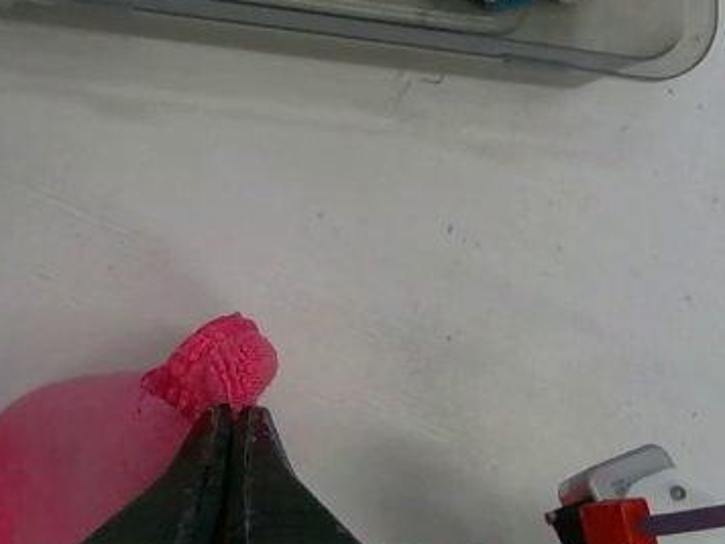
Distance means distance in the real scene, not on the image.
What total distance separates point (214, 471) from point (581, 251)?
0.416m

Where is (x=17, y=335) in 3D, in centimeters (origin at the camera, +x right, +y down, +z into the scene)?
(-18.0, 3.3, 39.7)

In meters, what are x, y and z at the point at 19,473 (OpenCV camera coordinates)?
(-0.170, 0.100, 0.376)

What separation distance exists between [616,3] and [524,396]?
237 millimetres

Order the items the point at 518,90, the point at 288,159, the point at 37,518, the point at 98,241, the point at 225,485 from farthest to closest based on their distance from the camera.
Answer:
1. the point at 518,90
2. the point at 288,159
3. the point at 98,241
4. the point at 37,518
5. the point at 225,485

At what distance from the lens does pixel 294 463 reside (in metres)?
0.427

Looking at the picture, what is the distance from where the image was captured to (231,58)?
0.450m

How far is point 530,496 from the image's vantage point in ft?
1.513

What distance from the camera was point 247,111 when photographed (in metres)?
0.448

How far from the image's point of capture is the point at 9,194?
1.332 feet

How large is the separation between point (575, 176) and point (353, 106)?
0.143m

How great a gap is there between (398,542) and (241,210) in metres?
0.202

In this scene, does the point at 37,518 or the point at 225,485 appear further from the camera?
the point at 37,518

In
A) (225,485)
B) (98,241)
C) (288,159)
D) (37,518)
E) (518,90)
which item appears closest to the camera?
(225,485)

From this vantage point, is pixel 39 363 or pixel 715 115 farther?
pixel 715 115

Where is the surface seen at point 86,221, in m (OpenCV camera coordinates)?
(-0.148, -0.027, 0.415)

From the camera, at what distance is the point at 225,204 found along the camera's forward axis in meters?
0.437

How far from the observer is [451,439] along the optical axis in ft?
1.486

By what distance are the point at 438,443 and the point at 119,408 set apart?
0.178m

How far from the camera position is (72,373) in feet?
1.318

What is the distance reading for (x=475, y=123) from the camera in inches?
19.12

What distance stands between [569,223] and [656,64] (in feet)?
0.356
